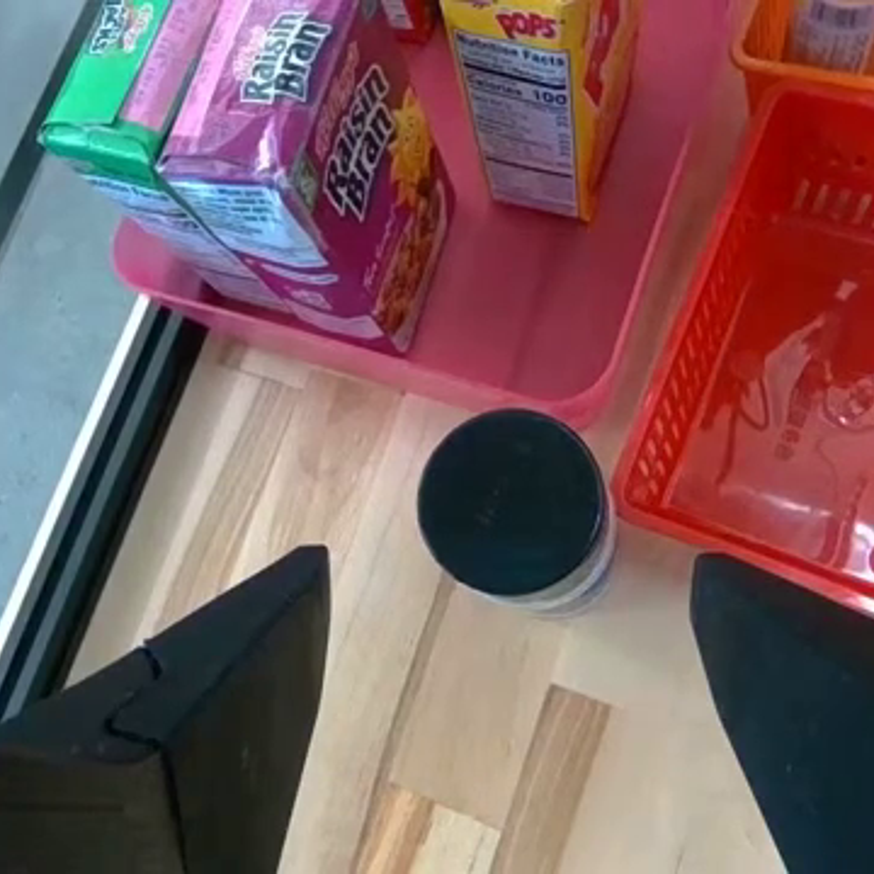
Is the black-lidded jar narrow enough for a 4 inches grip?
Yes.
In the image, should the green carton @ (120, 110) move up or down to reach the black-lidded jar?
Down.
Which side of the image would the black-lidded jar move toward on its way to the pink bran box @ (319, 159), the left or the right?
Left.
State which way the green carton @ (120, 110) must move sideways for it to be horizontally centred in the photo.
Right.
What vertical direction in the picture is the black-lidded jar from the pink bran box @ (319, 159), up or down?
Down.
